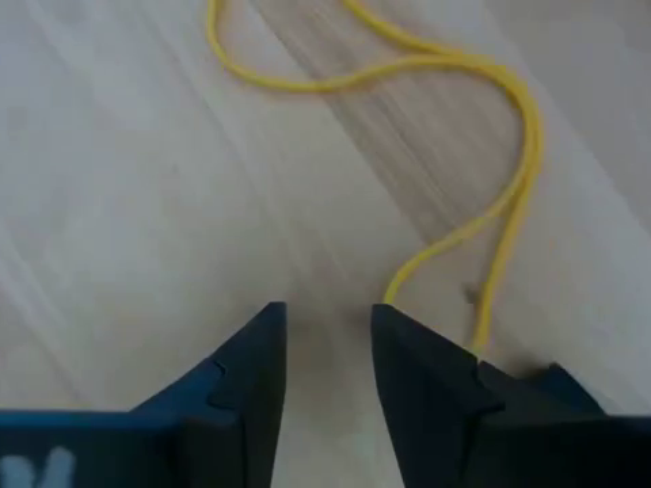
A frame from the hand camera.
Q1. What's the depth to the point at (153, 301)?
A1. I'd estimate 0.108m.

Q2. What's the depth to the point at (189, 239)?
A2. I'd estimate 0.108m.

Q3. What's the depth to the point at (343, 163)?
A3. I'd estimate 0.109m.

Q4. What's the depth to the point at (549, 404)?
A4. I'd estimate 0.065m.

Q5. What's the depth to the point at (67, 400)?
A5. I'd estimate 0.107m.

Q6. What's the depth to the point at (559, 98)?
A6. I'd estimate 0.112m.

